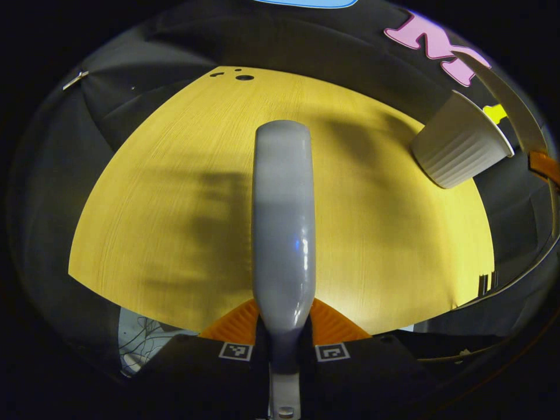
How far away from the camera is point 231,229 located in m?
0.213

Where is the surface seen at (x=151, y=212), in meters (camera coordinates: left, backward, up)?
(0.164, -0.199, -0.002)

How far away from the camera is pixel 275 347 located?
8.6cm

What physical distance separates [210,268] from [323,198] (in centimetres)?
18.1

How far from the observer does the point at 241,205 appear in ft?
0.755

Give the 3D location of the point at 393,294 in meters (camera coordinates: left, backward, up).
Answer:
(-0.168, -0.213, -0.143)

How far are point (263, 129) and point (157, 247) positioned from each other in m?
0.186

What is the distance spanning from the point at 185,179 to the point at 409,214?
37.4 cm

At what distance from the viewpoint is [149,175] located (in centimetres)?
21.8

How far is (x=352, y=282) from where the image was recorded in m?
0.213

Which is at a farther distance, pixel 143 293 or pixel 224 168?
pixel 224 168

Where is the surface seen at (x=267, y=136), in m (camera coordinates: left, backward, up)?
(0.009, -0.118, 0.057)

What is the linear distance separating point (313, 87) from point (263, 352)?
616 mm

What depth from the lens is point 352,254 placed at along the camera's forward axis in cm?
23.0

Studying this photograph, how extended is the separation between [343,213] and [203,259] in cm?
19.5

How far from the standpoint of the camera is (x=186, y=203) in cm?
21.6

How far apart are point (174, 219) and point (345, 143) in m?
0.326

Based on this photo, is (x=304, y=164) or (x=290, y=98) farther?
(x=290, y=98)

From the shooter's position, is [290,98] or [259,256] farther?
[290,98]

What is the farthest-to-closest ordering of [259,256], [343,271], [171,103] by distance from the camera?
[171,103]
[343,271]
[259,256]

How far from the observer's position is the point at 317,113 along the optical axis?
0.358m

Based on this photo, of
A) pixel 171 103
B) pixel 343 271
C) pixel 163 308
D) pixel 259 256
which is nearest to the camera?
pixel 259 256

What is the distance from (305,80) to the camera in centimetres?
44.7
